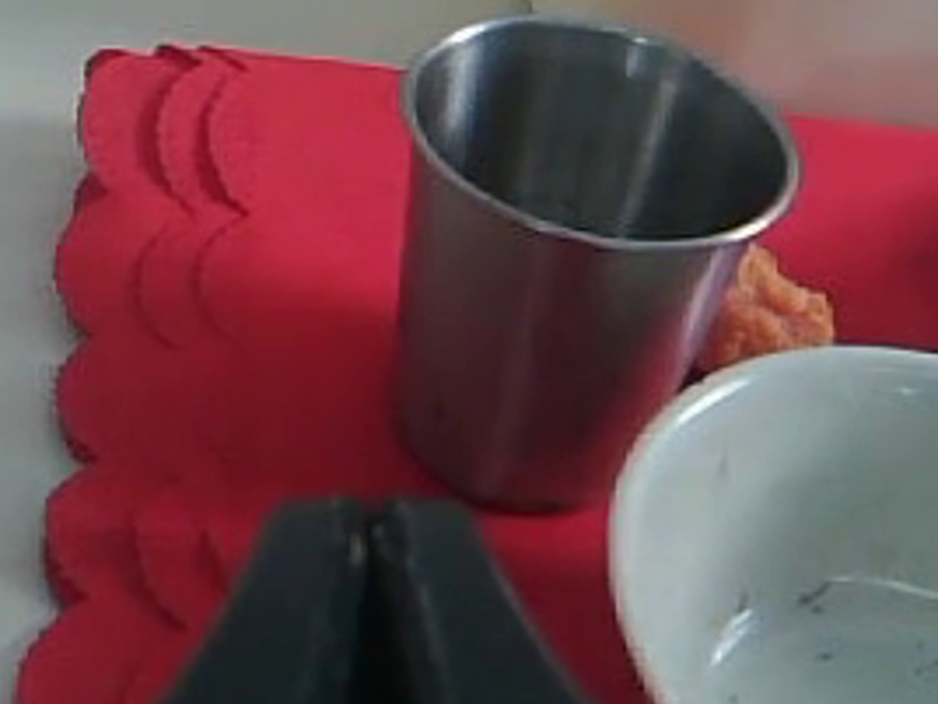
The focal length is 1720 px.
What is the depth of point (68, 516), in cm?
32.8
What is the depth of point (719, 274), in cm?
30.9
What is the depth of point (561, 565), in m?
0.333
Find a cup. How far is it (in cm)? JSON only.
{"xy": [600, 176], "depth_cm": 35.8}
